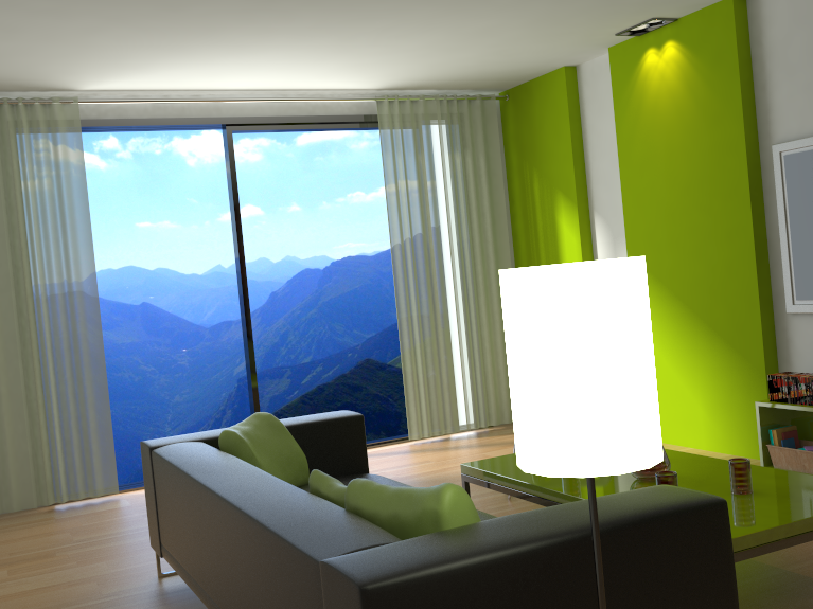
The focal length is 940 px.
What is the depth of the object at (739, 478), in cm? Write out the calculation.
Edge pixels: (739, 457), (742, 494)
Actual size ≈ 13.8 cm
Apparent size = √((742 − 739)² + (494 − 457)²) = 37 px
Distance = focal length × actual size / apparent size = 940 × 13.8 / 37 = 350.6 cm
